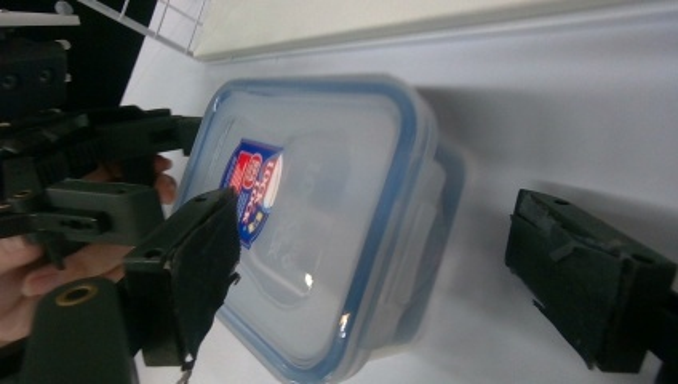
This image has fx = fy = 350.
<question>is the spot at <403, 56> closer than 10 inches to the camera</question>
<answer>Yep.</answer>
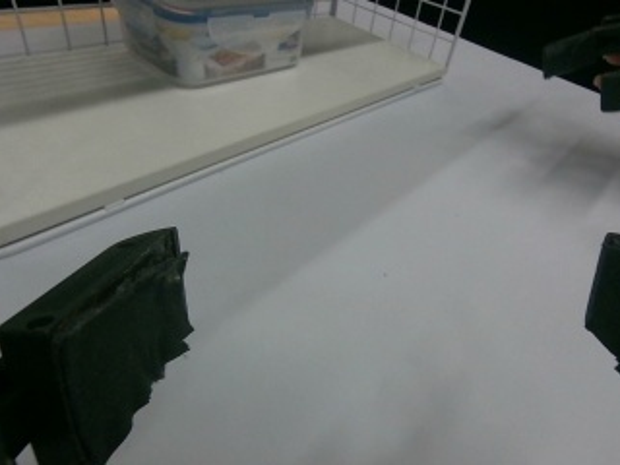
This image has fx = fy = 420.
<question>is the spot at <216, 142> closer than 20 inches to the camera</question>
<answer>Yep.</answer>
